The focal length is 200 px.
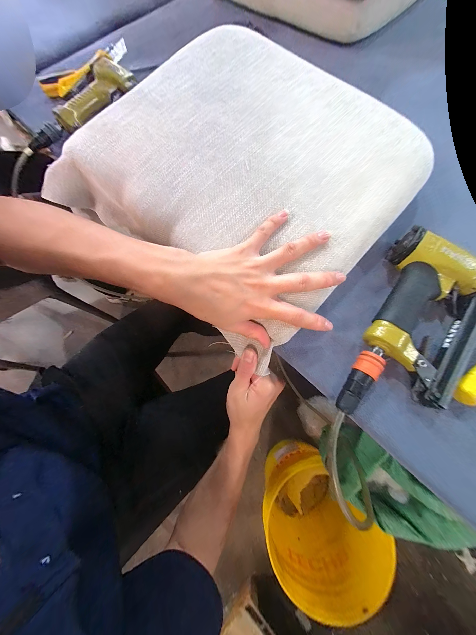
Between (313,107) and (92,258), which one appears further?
(313,107)

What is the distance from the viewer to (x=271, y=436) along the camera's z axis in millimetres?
988

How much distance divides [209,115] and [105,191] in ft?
0.610

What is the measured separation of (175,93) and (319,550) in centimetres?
117.4

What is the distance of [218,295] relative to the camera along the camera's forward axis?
0.203m

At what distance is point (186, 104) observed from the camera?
0.959 feet

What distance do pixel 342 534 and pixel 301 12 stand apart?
1435mm

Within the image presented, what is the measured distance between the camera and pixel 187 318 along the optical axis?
0.570m

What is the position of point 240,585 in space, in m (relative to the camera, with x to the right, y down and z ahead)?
(0.008, 0.984, 0.743)

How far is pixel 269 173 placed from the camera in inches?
10.54

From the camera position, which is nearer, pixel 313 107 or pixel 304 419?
pixel 313 107

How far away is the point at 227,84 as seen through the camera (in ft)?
0.977

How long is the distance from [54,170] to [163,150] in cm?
17.1

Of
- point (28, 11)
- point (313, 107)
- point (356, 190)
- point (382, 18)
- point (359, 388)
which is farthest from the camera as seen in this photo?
point (28, 11)

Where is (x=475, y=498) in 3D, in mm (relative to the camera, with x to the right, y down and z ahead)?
(249, 190, 212)

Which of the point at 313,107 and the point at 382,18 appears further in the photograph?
the point at 382,18

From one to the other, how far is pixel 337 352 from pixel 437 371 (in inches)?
4.11

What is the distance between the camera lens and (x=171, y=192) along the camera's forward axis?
0.270 metres

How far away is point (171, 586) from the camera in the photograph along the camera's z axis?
0.775 ft

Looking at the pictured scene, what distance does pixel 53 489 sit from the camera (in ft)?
0.574

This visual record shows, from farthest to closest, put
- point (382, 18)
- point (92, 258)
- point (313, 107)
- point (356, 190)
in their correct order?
point (382, 18)
point (313, 107)
point (356, 190)
point (92, 258)

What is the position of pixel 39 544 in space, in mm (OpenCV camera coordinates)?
(-140, 160, 143)

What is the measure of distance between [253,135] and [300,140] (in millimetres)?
66
